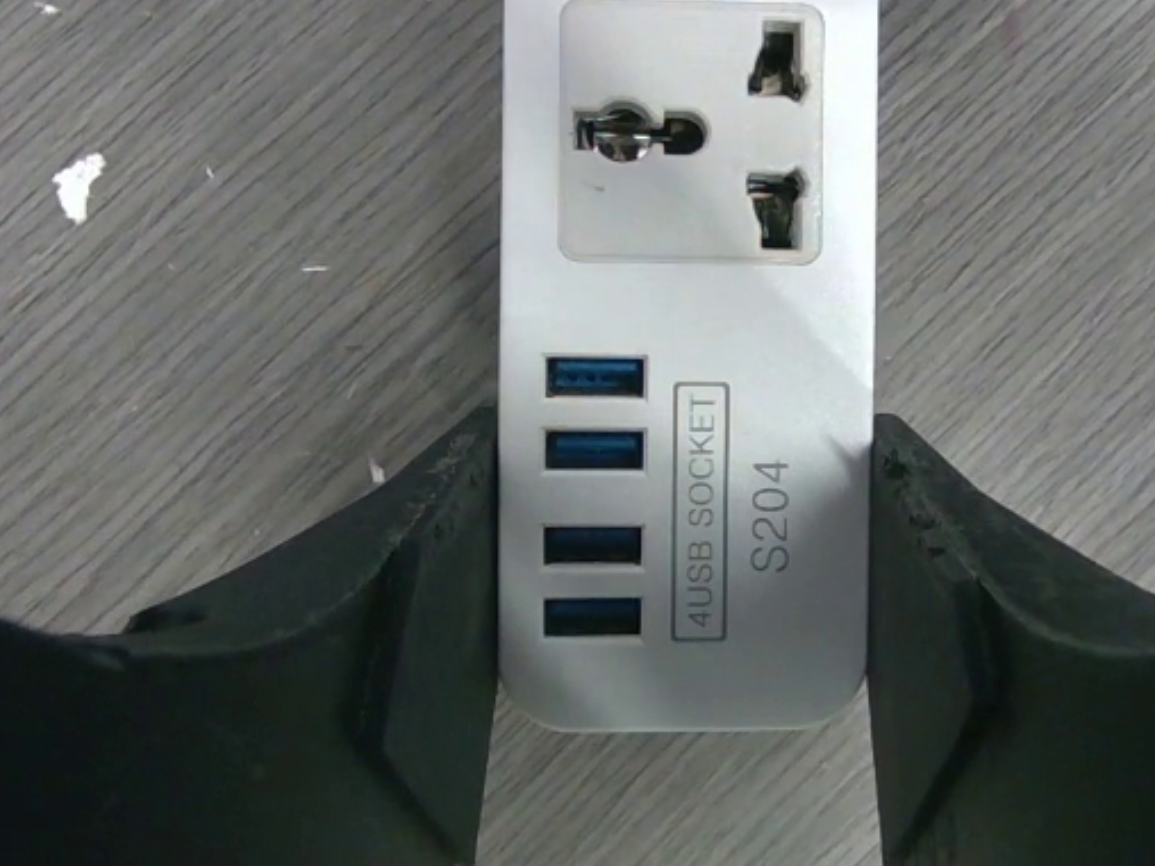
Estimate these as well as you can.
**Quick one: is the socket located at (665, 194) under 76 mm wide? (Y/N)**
Y.

